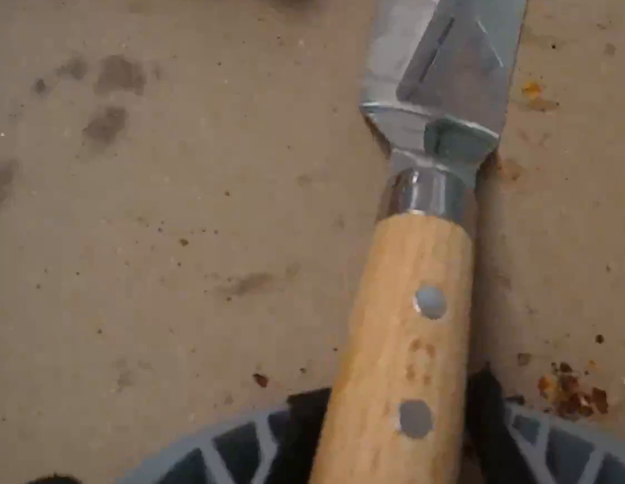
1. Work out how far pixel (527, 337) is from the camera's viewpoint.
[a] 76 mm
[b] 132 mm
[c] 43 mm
b
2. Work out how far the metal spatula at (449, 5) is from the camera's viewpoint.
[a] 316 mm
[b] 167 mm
b
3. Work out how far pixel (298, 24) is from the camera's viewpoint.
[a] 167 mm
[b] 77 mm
a
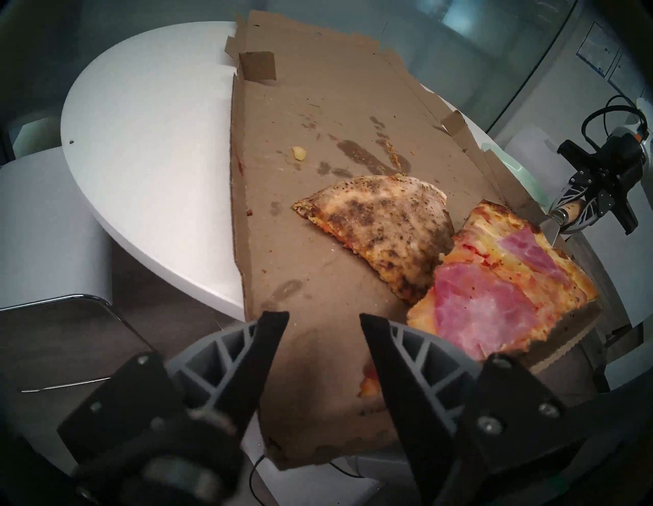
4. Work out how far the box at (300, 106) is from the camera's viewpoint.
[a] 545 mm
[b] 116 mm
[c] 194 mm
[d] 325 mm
d
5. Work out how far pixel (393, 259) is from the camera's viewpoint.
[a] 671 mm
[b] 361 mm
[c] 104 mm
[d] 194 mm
d
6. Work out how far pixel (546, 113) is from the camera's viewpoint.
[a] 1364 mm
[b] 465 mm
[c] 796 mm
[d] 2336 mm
a
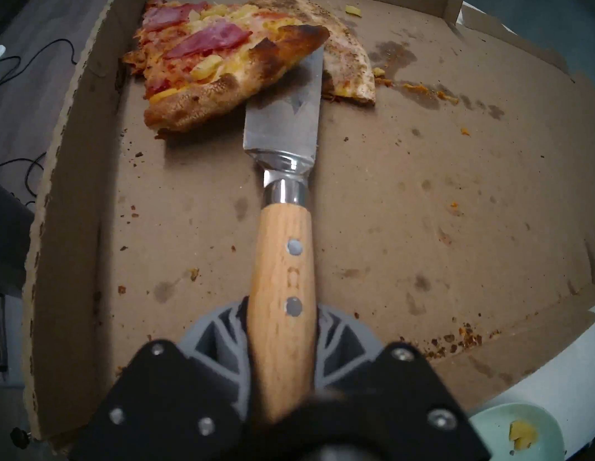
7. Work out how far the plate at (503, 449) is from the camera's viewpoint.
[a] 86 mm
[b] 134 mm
b
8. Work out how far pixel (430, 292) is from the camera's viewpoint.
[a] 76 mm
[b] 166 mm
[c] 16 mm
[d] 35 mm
b
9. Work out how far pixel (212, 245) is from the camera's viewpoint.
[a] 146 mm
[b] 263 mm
a
